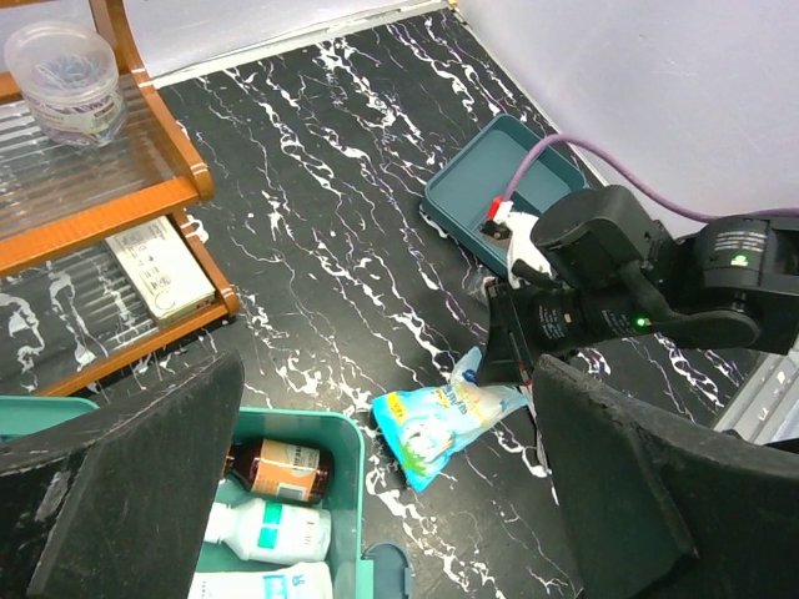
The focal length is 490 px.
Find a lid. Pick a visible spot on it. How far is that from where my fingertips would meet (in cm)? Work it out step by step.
Where the fingertips would meet: pixel (384, 365), depth ~ 14.9 cm
Lid: pixel (390, 558), depth ~ 32.9 cm
Ahead = object depth - fingertip depth = 32.9 - 14.9 = 18.0 cm
Right of the fingertips ~ 0.2 cm
Down from the fingertips ~ 15.4 cm
Distance = sqrt(ahead**2 + right**2 + down**2) = sqrt(18.0**2 + 0.2**2 + 15.4**2) = 23.7 cm
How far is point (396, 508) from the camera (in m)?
0.45
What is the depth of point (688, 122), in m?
0.63
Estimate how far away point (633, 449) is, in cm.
8.6
